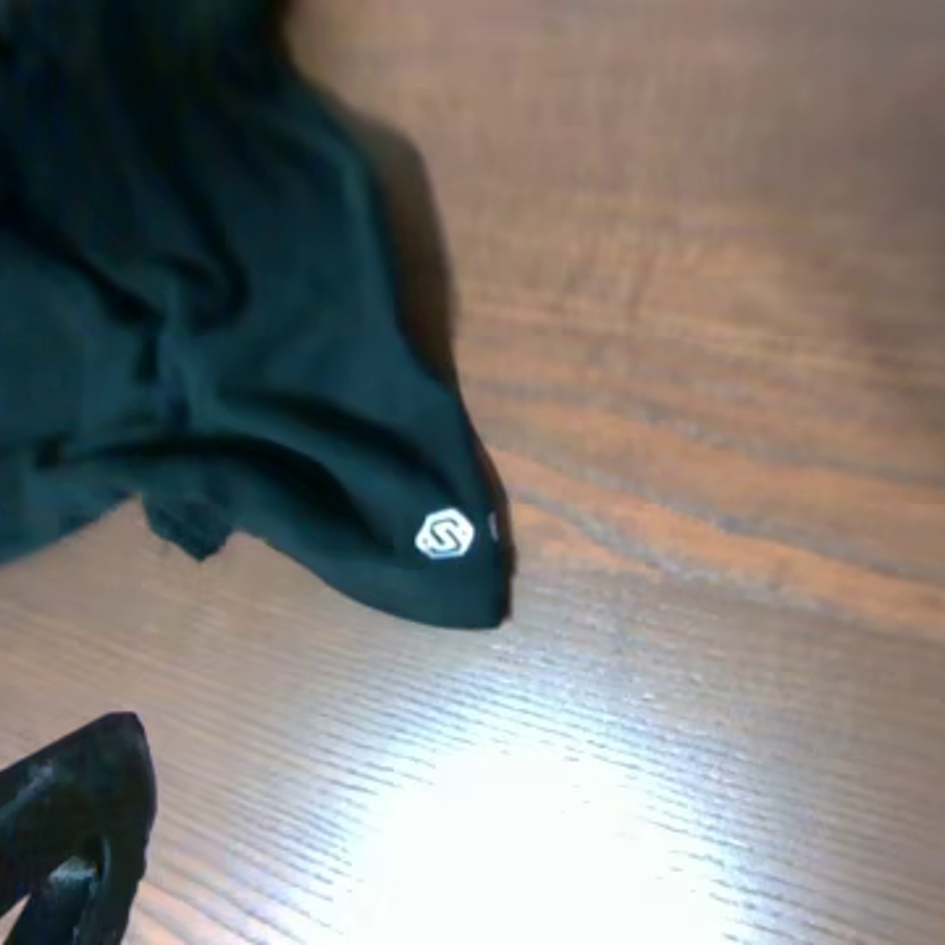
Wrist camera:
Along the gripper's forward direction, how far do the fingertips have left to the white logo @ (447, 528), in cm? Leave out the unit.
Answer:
18.3
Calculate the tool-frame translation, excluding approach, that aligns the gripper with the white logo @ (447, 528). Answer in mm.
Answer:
left 37 and down 68
